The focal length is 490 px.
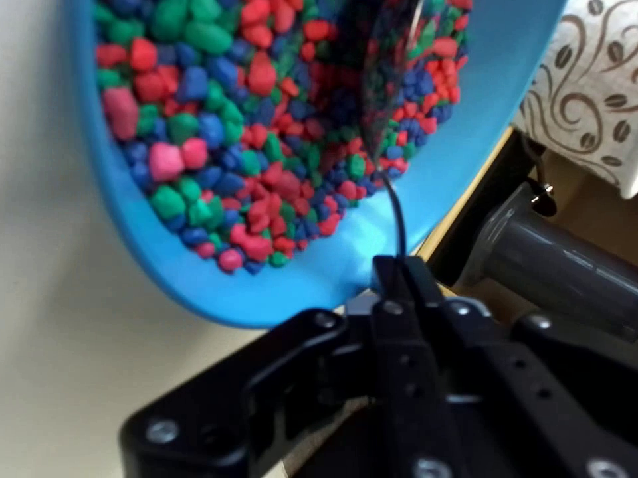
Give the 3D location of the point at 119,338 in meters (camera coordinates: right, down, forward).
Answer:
(-0.079, 0.040, 0.192)

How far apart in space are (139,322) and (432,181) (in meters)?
0.131

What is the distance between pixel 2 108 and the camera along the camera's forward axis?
0.387 ft

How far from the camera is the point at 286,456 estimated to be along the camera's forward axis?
11.0cm

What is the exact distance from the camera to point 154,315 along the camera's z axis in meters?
0.201

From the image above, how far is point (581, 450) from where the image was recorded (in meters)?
0.073

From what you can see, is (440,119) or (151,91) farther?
(440,119)

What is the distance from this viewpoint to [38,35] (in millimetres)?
115

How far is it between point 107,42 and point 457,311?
10.1 centimetres

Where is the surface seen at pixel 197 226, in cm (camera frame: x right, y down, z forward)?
(-3.0, -0.3, 12.1)

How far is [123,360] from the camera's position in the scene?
20.1cm

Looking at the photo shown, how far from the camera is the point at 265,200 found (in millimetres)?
143

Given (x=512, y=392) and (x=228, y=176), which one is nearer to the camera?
(x=512, y=392)

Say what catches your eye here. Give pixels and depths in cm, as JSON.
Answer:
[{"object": "silver spoon", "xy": [379, 93], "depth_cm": 14.5}]

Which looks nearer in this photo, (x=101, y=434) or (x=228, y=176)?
(x=228, y=176)

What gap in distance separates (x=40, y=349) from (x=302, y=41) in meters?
0.134

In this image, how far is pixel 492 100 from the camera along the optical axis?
19.3cm

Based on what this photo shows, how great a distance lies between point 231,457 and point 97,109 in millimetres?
62
